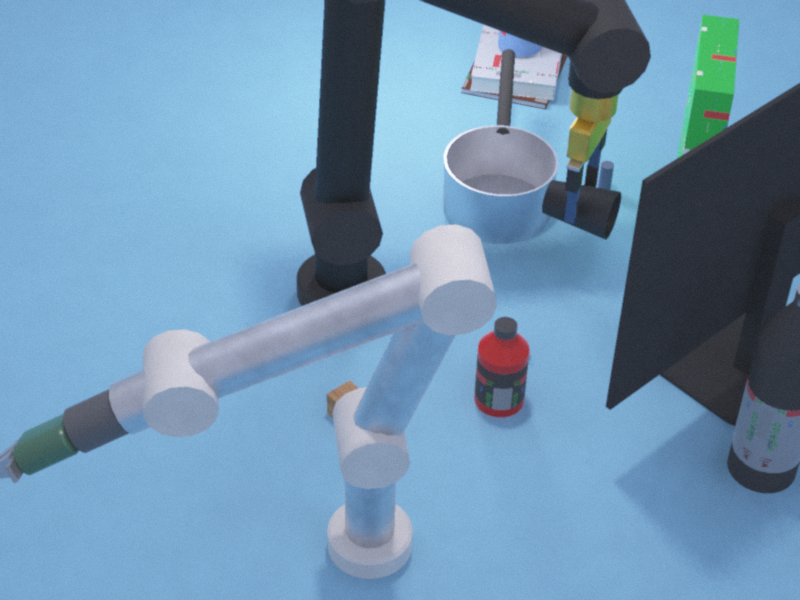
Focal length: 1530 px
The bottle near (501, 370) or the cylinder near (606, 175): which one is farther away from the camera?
For the bottle near (501, 370) versus the cylinder near (606, 175), the deeper object is the cylinder.
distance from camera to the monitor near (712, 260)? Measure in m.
From the look of it, the monitor near (712, 260) is 1.87 meters from the camera.
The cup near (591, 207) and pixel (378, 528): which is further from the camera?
Given the cup near (591, 207) and pixel (378, 528), the farther one from the lens is the cup near (591, 207).
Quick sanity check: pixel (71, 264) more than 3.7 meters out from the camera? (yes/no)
No.
